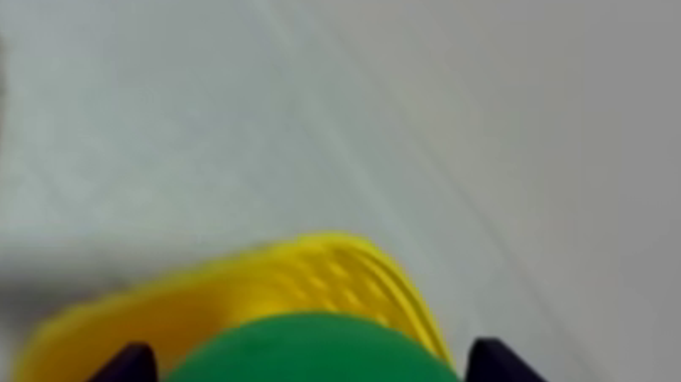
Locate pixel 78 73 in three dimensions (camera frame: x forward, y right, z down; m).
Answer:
(0.374, -0.159, -0.073)

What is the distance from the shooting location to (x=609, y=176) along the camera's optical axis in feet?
1.396

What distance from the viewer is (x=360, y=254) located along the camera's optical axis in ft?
1.023

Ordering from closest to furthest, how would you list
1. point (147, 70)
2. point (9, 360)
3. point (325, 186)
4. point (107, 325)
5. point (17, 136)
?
point (107, 325)
point (9, 360)
point (17, 136)
point (147, 70)
point (325, 186)

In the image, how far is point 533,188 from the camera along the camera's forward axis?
1.526ft

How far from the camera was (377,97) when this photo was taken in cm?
48.1

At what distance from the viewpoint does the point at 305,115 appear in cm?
44.6

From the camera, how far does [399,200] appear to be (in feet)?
1.531

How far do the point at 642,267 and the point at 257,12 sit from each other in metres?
0.334

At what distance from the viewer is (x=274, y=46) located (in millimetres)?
449

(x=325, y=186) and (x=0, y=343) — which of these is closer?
(x=0, y=343)

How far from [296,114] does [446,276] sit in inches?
6.19

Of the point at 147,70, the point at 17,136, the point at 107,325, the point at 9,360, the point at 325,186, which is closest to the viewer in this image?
the point at 107,325

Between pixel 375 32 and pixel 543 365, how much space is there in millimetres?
287

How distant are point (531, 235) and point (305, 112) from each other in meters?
0.194

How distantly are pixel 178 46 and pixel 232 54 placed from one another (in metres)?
0.038

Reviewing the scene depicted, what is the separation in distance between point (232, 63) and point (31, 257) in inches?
7.22

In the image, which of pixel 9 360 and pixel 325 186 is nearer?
pixel 9 360

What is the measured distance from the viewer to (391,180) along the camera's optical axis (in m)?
0.468

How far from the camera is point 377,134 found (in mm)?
473

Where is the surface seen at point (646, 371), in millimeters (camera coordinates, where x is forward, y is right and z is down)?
(491, 256, 148)

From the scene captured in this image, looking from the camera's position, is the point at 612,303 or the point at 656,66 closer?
the point at 656,66

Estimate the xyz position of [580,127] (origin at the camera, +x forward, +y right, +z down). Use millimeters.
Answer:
(420, 161, -43)
